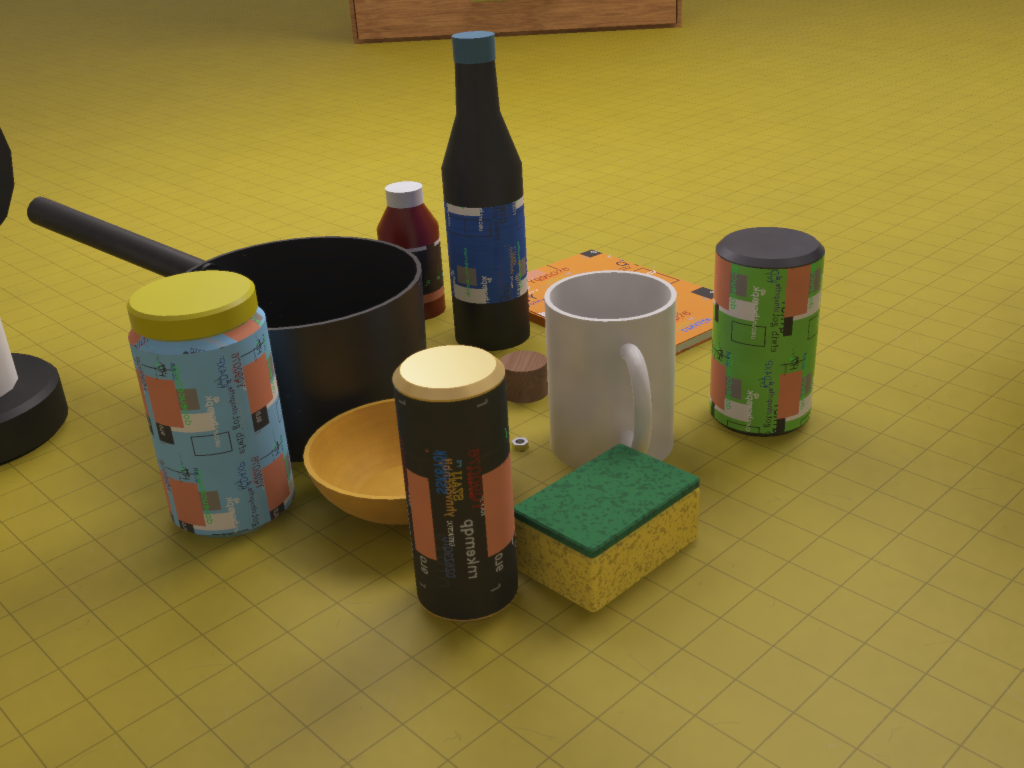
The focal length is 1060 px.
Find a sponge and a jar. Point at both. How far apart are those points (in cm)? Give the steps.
Sponge: pixel (606, 525), depth ≈ 53.6 cm
Jar: pixel (211, 401), depth ≈ 56.9 cm
Difference in the image plane ≈ 21.8 cm
Depth difference = 56.9 − 53.6 = 3.3 cm
Straight-line distance = √(difference in the image plane² + depth difference²) = √(21.8² + 3.3²) = 22.0 cm
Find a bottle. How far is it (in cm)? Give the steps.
Pixel: (484, 207)
Edges: (443, 194), (522, 188)
Size in the image = √((522 − 443)² + (194 − 188)²) = 79 px
Real size ≈ 5.9 cm
Distance = focal length × real size ÷ size in the image = 1060 × 5.9 ÷ 79 = 79.2 cm
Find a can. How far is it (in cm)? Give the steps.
Pixel: (765, 329)
Edges: (762, 436), (771, 227)
Size in the image = √((771 − 762)² + (436 − 227)²) = 209 px
Real size ≈ 13.2 cm
Distance = focal length × real size ÷ size in the image = 1060 × 13.2 ÷ 209 = 66.9 cm
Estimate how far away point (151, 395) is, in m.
0.574
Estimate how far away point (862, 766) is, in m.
0.443
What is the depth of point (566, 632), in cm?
52.6
